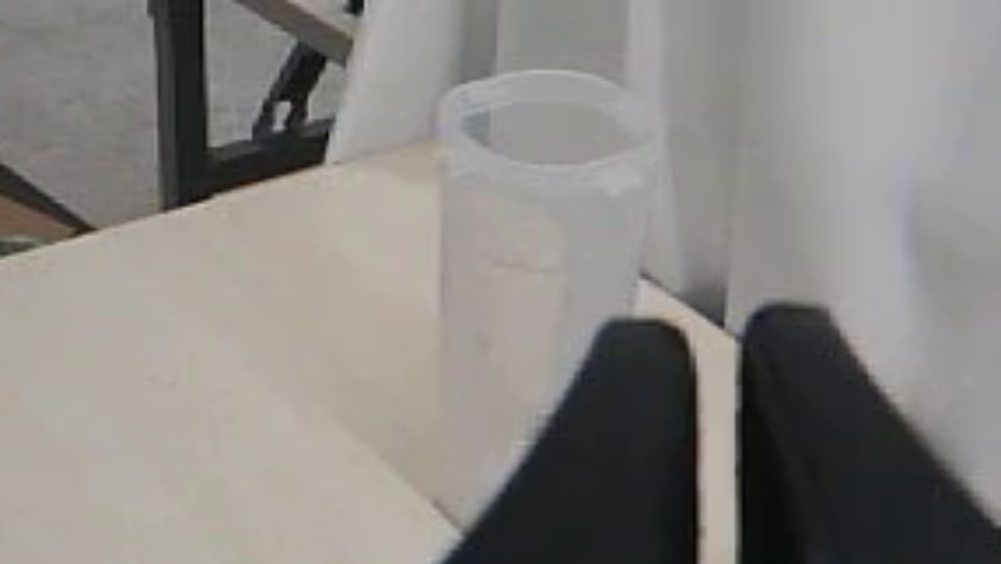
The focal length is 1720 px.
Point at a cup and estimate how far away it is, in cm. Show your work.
Position in the image: (547, 296)
Endpoints: (441, 297), (630, 298)
Span in pixels = √((630 − 441)² + (298 − 297)²) = 189 px
Actual span ≈ 7.1 cm
Depth = focal length × actual span / span in pixels = 1720 × 7.1 / 189 = 64.6 cm
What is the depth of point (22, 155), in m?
2.720
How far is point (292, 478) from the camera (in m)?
0.704
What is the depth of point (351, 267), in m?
0.861
